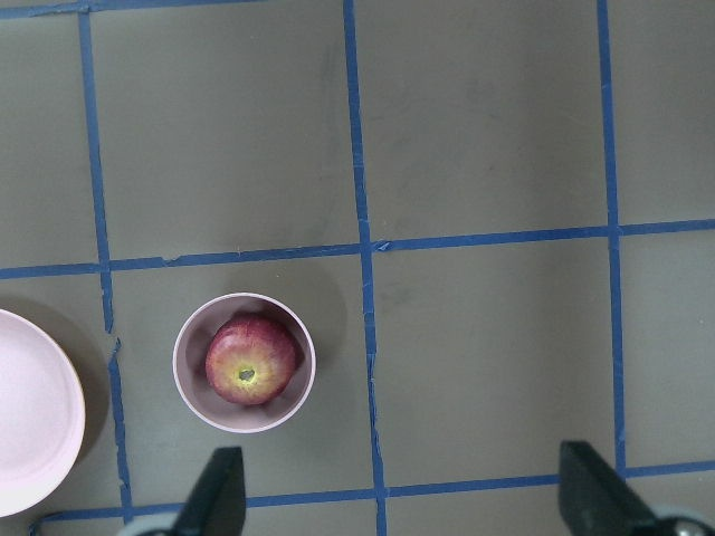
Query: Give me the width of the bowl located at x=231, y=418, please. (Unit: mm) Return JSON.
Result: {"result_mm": 120}
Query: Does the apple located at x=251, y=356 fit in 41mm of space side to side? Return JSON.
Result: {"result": false}
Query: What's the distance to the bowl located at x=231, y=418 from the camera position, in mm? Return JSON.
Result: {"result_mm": 452}
